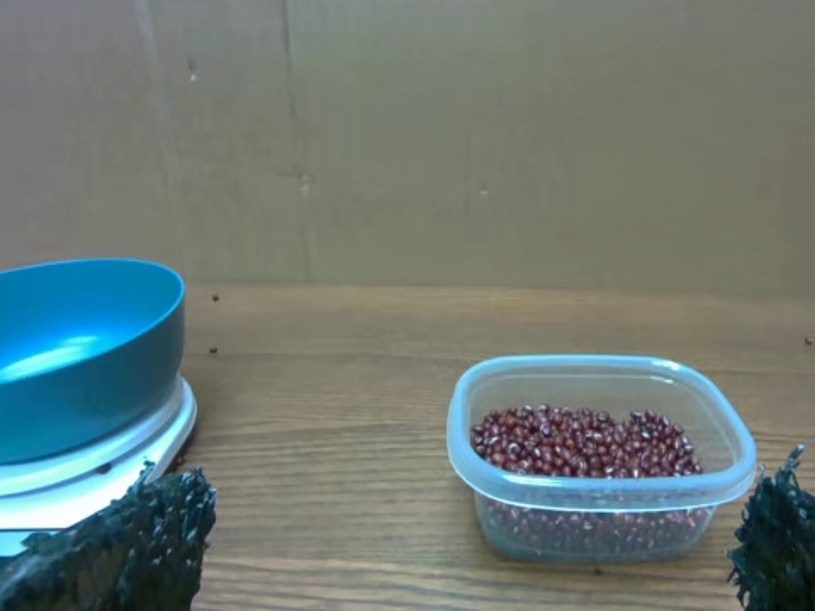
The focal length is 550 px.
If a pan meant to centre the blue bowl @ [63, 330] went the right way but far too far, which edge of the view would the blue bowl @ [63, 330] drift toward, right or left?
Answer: right
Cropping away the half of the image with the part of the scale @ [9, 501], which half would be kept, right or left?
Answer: right
